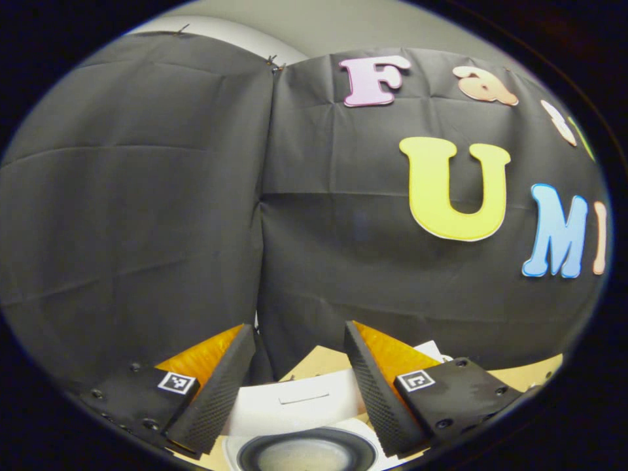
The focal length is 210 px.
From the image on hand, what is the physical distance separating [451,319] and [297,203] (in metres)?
0.692

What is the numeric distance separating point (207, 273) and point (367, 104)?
0.876m

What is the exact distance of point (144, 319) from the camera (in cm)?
43.4

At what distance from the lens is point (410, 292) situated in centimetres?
57.7

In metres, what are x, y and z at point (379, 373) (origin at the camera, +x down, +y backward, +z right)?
(0.074, -0.076, 0.034)

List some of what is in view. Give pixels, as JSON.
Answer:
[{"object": "white rice cooker", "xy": [304, 451]}]

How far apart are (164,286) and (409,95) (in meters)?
1.090

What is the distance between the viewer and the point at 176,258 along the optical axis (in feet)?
1.742

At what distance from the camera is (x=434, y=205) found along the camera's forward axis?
529 millimetres

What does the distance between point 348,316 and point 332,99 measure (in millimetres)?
925

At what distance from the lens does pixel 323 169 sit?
2.271 ft

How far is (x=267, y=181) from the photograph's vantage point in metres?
0.792

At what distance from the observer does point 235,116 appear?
0.630 m

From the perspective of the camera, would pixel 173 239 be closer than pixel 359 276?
Yes

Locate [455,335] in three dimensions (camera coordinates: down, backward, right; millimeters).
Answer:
(371, -497, 483)

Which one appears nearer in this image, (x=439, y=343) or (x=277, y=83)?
(x=439, y=343)

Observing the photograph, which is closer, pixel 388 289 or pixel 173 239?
pixel 173 239

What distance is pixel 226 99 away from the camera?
58.3 centimetres
